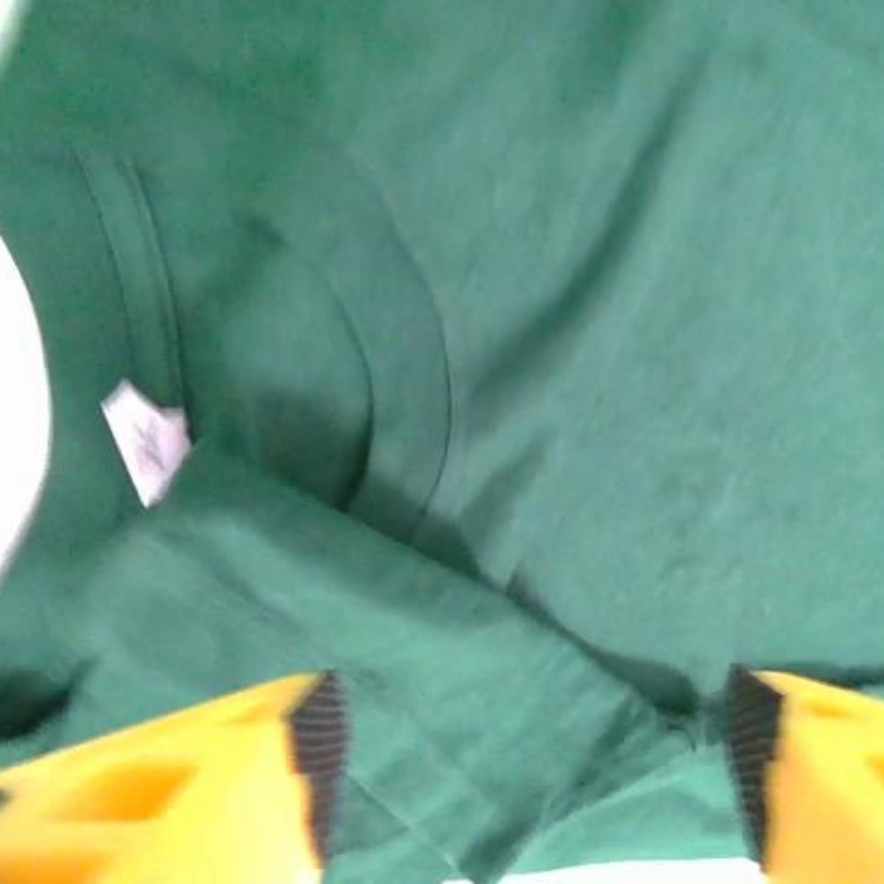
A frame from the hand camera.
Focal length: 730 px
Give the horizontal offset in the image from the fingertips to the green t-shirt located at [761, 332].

0.084 meters to the right

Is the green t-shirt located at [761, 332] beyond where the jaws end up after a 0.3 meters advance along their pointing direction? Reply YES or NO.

NO

